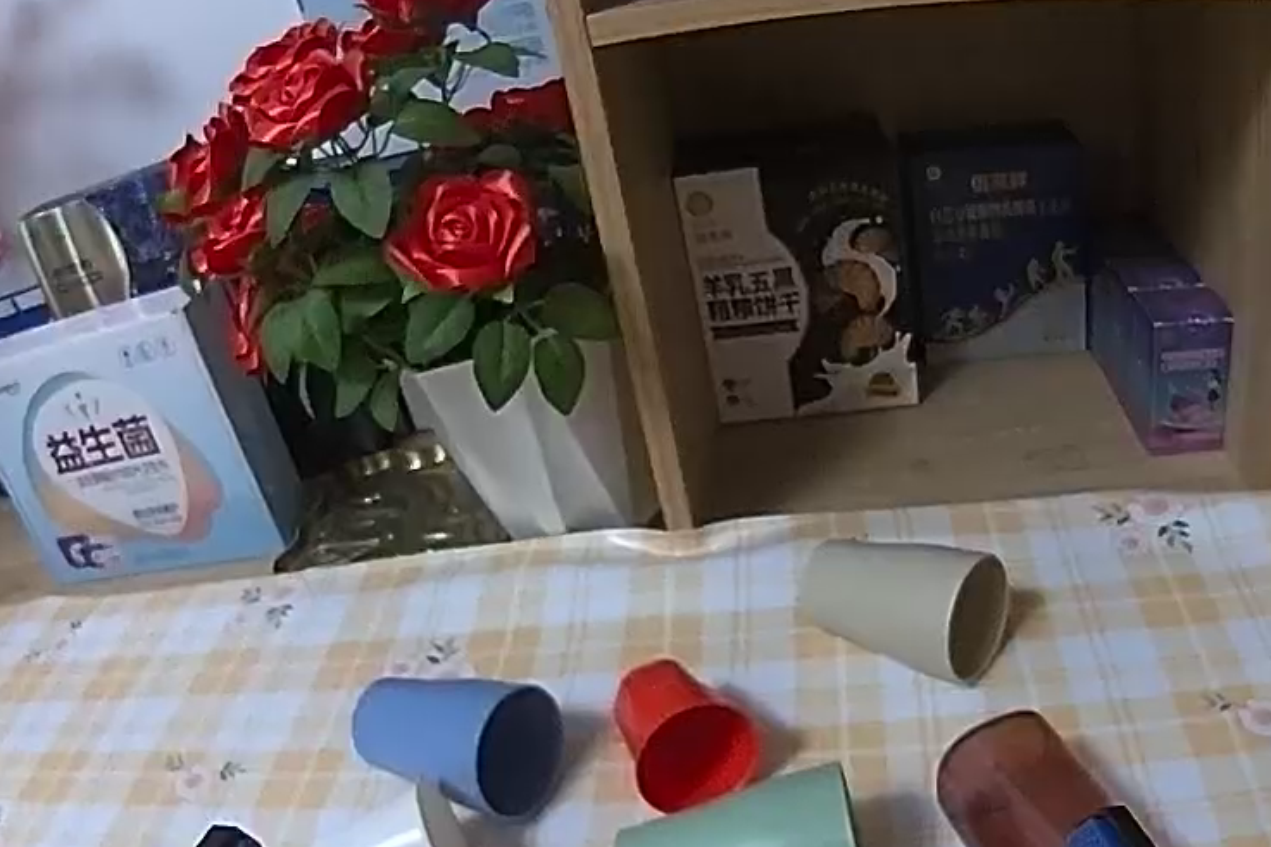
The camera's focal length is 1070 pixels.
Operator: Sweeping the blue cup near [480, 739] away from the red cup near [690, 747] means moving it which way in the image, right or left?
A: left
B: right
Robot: A
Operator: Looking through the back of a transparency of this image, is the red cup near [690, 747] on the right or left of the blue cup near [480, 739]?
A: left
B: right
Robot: A
